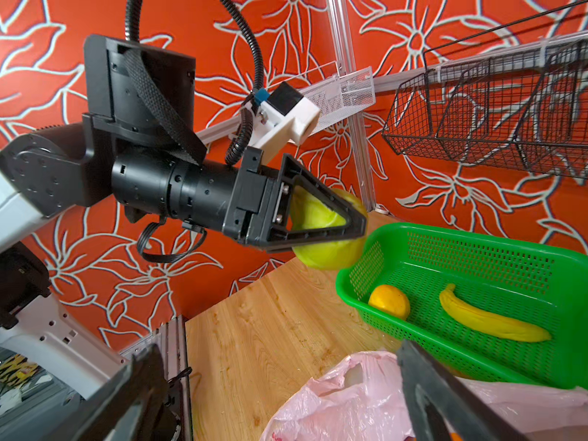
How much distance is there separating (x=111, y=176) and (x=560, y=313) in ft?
2.215

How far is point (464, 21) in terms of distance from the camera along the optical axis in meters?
0.453

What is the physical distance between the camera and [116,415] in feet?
0.222

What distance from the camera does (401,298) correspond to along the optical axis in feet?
1.581

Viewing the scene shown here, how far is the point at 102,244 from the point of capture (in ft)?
1.929

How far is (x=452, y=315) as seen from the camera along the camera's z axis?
480mm

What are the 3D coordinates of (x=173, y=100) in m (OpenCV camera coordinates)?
(-0.087, -0.081, 0.171)

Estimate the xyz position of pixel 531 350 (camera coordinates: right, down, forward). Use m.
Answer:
(0.375, 0.192, 0.416)

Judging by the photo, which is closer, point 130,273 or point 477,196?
point 477,196

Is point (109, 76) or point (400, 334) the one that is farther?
point (400, 334)

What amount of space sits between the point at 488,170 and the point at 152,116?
24.99 inches

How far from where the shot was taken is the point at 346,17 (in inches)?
26.18

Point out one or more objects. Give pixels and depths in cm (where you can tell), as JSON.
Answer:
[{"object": "yellow-green fruit", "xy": [318, 252], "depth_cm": 20.6}, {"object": "green basket", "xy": [586, 305]}, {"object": "orange-yellow fruit", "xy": [390, 302], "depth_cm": 47.7}, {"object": "banana", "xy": [491, 320], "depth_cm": 43.7}]

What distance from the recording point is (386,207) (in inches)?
34.59

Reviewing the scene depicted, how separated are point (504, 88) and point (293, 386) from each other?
637 mm

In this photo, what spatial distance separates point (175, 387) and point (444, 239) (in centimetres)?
65.9

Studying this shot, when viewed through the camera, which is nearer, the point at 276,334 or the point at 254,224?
the point at 254,224

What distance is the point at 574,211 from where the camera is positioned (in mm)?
452
